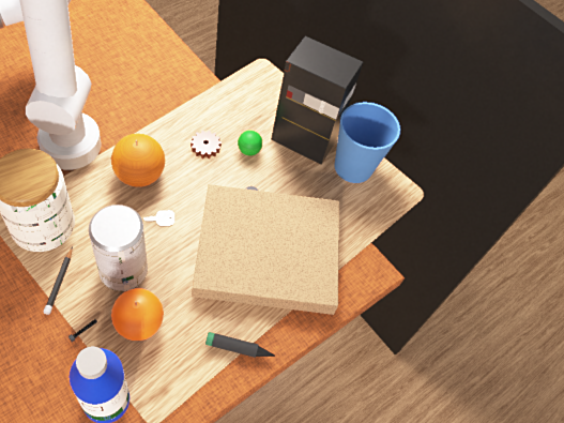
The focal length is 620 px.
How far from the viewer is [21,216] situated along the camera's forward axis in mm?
749

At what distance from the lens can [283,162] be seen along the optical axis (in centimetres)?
97.2

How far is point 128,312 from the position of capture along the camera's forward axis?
0.746m

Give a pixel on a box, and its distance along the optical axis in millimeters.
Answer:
[314,99], 875 millimeters

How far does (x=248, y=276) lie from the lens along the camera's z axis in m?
0.827

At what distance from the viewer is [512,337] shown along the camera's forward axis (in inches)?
72.94

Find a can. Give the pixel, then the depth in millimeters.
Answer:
(119, 246), 720 millimeters

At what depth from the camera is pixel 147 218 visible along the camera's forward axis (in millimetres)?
881

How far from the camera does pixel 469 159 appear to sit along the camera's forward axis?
3.802 ft

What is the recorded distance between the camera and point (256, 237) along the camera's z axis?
2.822 feet

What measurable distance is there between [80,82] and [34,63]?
85 mm

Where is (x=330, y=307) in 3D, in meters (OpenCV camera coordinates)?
(0.063, 0.128, 0.828)

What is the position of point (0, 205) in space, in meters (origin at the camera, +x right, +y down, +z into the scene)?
(-0.349, -0.008, 0.741)

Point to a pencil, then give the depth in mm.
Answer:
(58, 283), 805 mm
